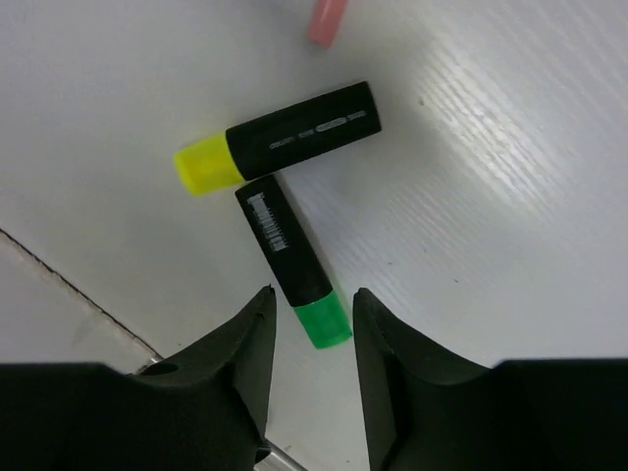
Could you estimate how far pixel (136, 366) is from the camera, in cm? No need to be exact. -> 27 centimetres.
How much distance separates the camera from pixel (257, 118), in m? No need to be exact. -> 0.19 metres.
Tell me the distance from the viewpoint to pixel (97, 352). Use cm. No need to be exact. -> 28 centimetres.
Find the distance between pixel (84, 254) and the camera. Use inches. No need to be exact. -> 10 inches.
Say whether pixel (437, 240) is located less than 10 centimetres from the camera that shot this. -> No.
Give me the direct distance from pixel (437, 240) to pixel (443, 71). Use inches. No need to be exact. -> 3 inches.
